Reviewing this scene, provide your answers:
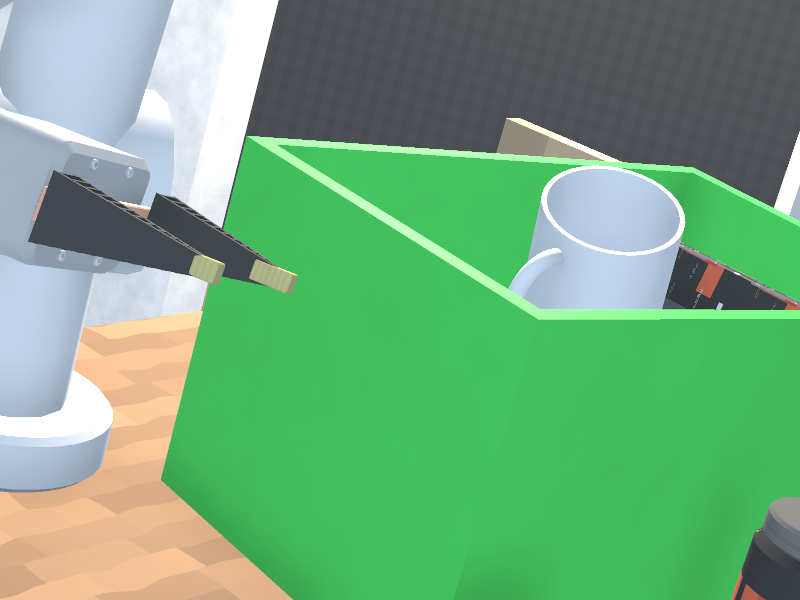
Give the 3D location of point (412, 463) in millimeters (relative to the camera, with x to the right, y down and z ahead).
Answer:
(6, 84, 1027)

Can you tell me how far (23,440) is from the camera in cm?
112.5

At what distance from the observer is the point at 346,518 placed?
42.06 inches

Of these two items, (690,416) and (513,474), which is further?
(690,416)

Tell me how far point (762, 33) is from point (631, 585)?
334.7cm

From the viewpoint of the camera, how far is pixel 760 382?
1.086 metres

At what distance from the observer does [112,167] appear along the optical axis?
86.8cm

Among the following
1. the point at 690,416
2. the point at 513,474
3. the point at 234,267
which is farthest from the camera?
the point at 690,416

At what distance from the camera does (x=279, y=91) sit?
178.16 inches

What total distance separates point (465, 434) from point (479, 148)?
3502mm

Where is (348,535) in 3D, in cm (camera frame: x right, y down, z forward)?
(-2.7, 12.6, 106.7)

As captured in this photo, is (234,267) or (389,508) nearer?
(234,267)

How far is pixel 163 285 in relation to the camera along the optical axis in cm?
290.8

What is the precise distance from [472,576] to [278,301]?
20.6cm

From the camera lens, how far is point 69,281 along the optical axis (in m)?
1.132

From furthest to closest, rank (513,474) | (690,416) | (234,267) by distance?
(690,416) > (513,474) > (234,267)

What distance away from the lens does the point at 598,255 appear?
112.2 centimetres

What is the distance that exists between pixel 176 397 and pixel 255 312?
0.724ft

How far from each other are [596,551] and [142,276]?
1.942 m

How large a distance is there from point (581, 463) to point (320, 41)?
3.530 m

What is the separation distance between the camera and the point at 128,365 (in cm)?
136.5

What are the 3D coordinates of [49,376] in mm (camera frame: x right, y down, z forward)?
(-202, 44, 1150)
